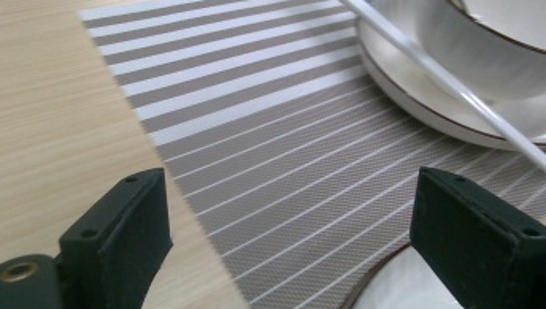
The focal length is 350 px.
### Estimate how far from the lens pixel (229, 287) is. In centimetres, please. Answer in a sentence.
The camera is 15.7cm from pixel (229, 287).

### Is pixel (411, 194) nearer the camera than pixel (188, 195), or is it the reverse? Tell me briefly.
Pixel (188, 195), I think.

### distance camera pixel (227, 30)
In centimetres, please. Answer in a sentence.
I'd say 28.1cm.

### Does the camera see pixel (146, 130) from a shorter distance than pixel (289, 113)?
Yes

### Tell me how far it is between pixel (227, 30) and pixel (289, 113). In centimetres, please. Tell me briefly.
Straight line: 9.9cm.

